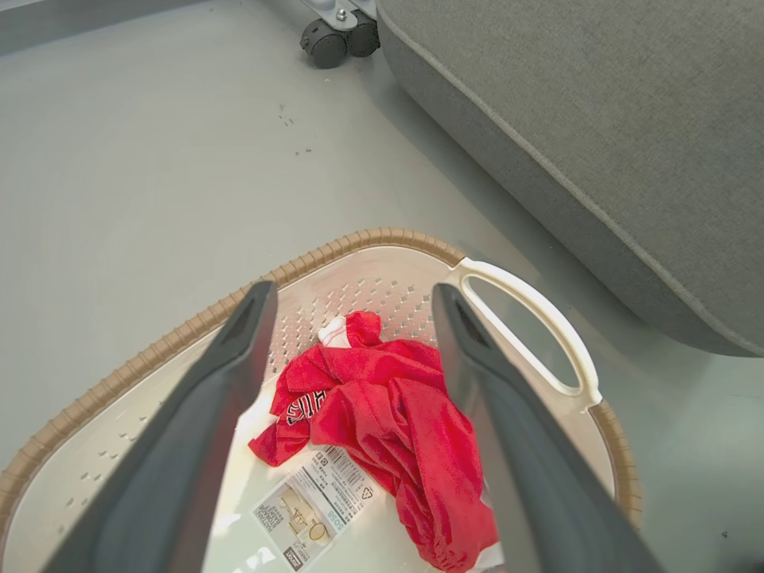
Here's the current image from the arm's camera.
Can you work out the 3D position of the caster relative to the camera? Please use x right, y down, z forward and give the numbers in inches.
(-1.0, -12.0, 20.1)
